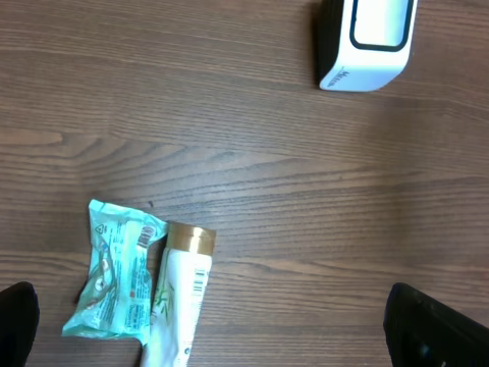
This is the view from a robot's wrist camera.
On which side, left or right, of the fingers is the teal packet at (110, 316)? left
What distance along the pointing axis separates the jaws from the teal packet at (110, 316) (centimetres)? 15 centimeters
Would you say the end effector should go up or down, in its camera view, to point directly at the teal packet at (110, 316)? down
